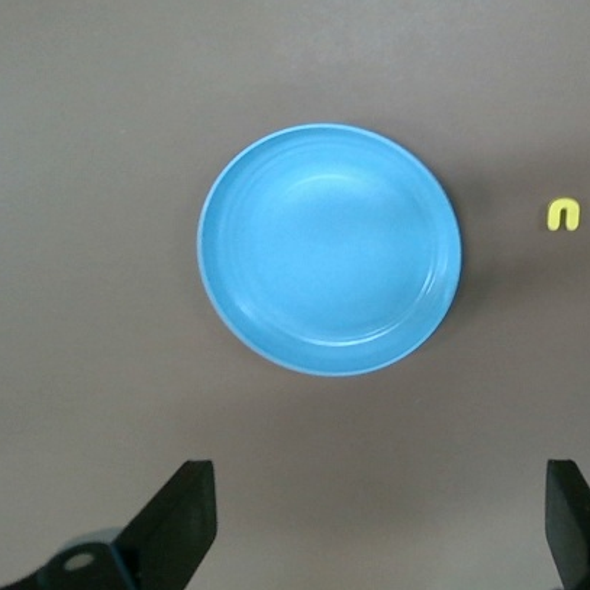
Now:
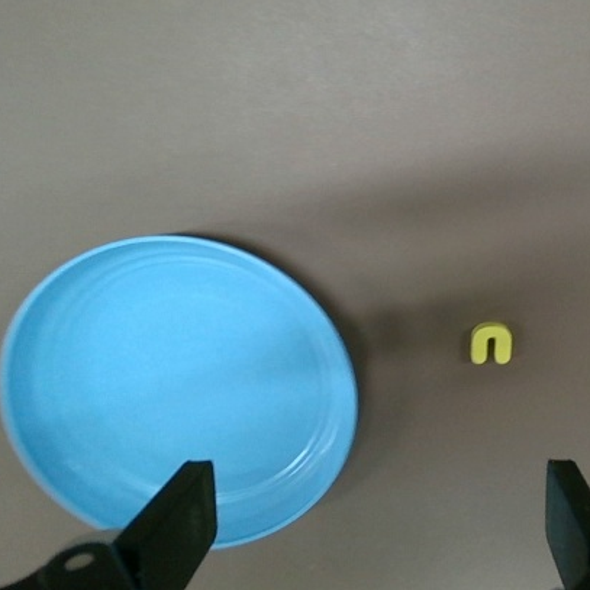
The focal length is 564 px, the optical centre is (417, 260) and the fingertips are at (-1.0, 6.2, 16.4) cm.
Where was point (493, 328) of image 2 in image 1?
[565, 201]
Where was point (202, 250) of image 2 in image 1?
[347, 134]
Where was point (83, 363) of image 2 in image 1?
[251, 228]
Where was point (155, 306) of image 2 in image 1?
[306, 184]
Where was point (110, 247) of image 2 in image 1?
[279, 134]
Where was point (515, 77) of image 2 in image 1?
out of view
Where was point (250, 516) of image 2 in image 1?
[374, 352]
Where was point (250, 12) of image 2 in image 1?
out of view
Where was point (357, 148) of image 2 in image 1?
[461, 57]
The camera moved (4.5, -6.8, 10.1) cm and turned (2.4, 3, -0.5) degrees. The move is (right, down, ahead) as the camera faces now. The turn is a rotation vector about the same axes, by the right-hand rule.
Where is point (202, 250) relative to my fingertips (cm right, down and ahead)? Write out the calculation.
Match in image 1: (347, 134)
Lens distortion: small
Corrected for the turn = (347, 134) rotated by (-2.4, -3, 0.5) degrees = (319, 157)
Parallax in x = 319 - 202 = 117 px
Pixels from centre = 319 - 417 = -98 px
Depth = (focal length × move right - pixels from centre × move ahead) / parallax = (564 × 4.5 - (-98) × 10.1) / 117 = (2538 - (-989.8)) / 117 = 3527.8 / 117 = 30.2 cm
Right of the camera = (x - centre x) × depth / focal length = (202 - 417) × 30.2 / 564 = -11.5 cm
Down from the camera = (y - centre y) × depth / focal length = (250 - 260) × 30.2 / 564 = -0.5 cm
From the fingertips = (right, down, depth) - fingertips = (-11.5, -0.5, 30.2) - (-1.0, 6.2, 16.4) = (-10.5, -6.7, 13.8) cm
Between the fingers? no
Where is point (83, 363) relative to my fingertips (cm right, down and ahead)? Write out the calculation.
Match in image 1: (251, 228)
Lens distortion: small
Corrected for the turn = (251, 228) rotated by (-2.4, -3, 0.5) degrees = (219, 250)
Parallax in x = 219 - 83 = 136 px
Pixels from centre = 219 - 417 = -198 px
Depth = (focal length × move right - pixels from centre × move ahead) / parallax = (564 × 4.5 - (-198) × 10.1) / 136 = (2538 - (-1999.8)) / 136 = 4537.8 / 136 = 33.4 cm
Right of the camera ≈ -20.0 cm
Down from the camera ≈ 6.2 cm
From the fingertips = (right, down, depth) - fingertips = (-20.0, 6.2, 33.4) - (-1.0, 6.2, 16.4) = (-19.0, 0.0, 17.0) cm
Between the fingers? no
